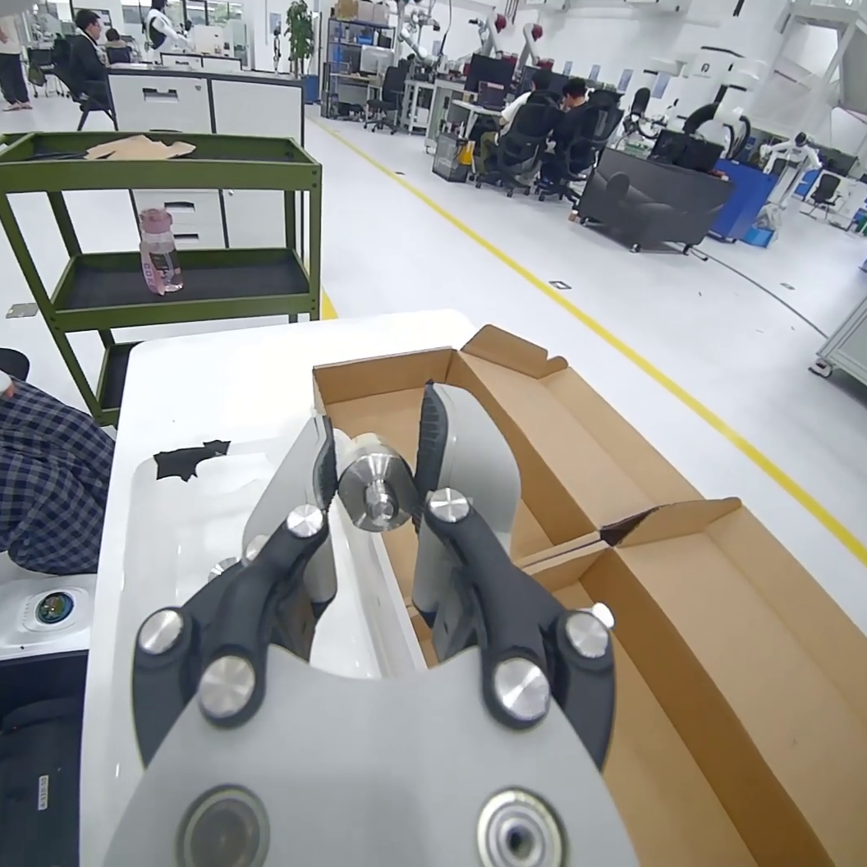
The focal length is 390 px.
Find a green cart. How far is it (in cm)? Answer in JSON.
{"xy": [99, 293], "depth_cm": 103.8}
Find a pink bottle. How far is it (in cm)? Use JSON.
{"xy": [162, 269], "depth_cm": 108.8}
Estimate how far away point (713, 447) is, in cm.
148.6
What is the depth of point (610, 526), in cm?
37.0
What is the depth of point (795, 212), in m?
4.609
